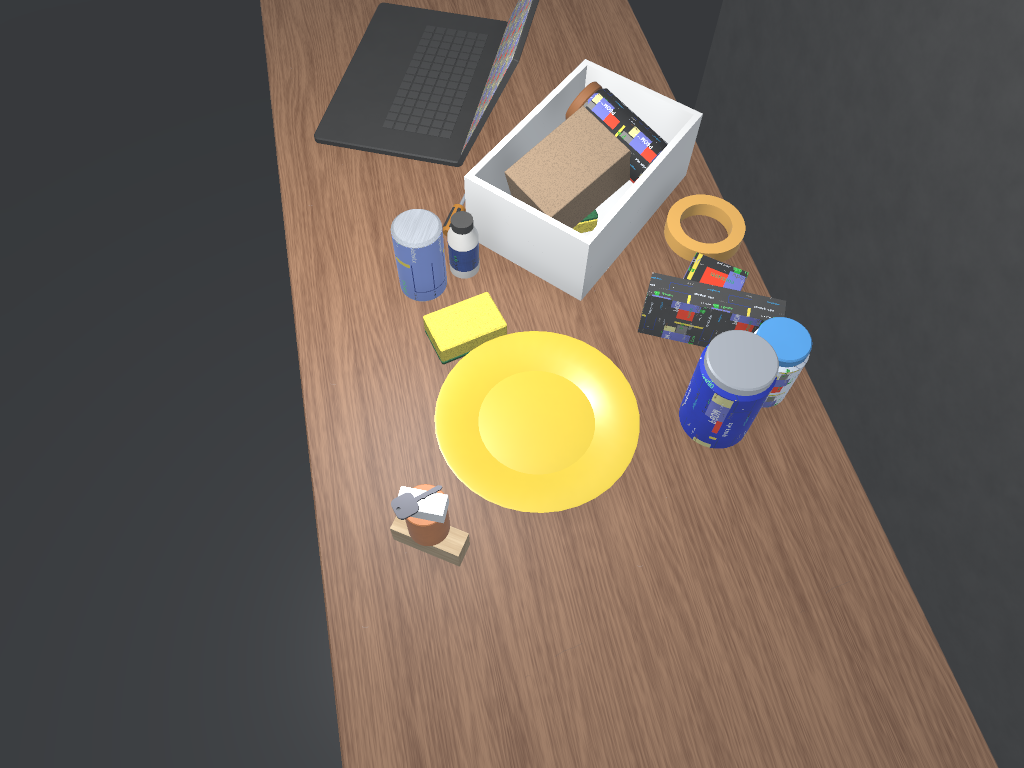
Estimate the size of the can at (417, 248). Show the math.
Real size ~ 12.8 cm
Edges: (414, 209), (423, 300)
Size in the image = sqrt((423 - 414)**2 + (300 - 209)**2) = 91 px
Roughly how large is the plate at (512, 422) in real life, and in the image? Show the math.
Real size ~ 25.6 cm
Edges: (435, 422), (639, 422)
Size in the image = 639 - 435 = 204 px
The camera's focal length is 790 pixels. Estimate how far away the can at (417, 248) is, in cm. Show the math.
Distance = focal length * real size / size in the image = 790 * 12.8 / 91 = 111.1 cm
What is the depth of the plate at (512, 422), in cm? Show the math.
Distance = focal length * real size / size in the image = 790 * 25.6 / 204 = 99.1 cm
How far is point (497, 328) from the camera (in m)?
1.041
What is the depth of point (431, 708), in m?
0.836
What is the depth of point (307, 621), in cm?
158.7
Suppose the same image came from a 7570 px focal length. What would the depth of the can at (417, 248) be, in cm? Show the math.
Distance = focal length * real size / size in the image = 7570 * 12.8 / 91 = 1064.8 cm
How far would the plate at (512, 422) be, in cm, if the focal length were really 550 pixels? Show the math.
Distance = focal length * real size / size in the image = 550 * 25.6 / 204 = 69.0 cm
